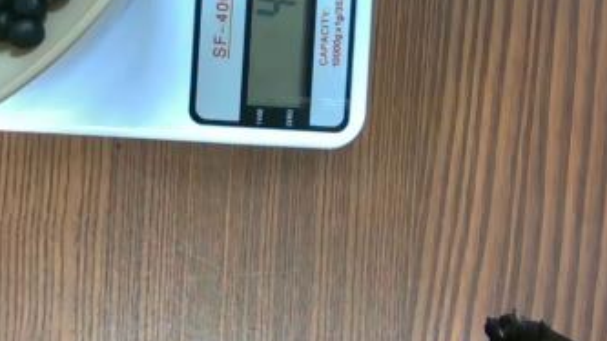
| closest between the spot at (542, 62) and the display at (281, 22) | the display at (281, 22) |
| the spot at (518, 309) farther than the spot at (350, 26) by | 35 millimeters |
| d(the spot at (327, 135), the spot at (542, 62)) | 91 millimeters |
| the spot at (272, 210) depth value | 224 millimeters |
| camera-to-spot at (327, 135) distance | 208 millimeters |
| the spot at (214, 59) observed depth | 195 millimeters |
